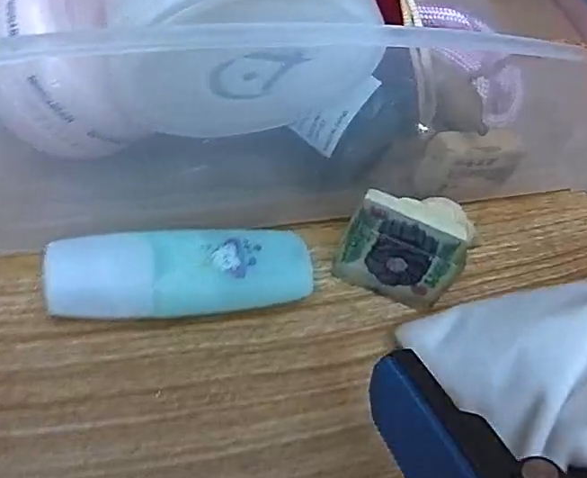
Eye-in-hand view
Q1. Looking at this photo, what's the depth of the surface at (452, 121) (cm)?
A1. 15.2 centimetres.

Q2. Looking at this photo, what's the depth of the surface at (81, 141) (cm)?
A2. 11.2 centimetres.

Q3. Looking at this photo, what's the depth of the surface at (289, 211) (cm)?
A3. 16.5 centimetres.

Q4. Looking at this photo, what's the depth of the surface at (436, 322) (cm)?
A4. 15.9 centimetres.

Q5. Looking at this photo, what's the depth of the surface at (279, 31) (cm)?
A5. 10.4 centimetres.

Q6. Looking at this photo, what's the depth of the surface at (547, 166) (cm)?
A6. 19.9 centimetres.

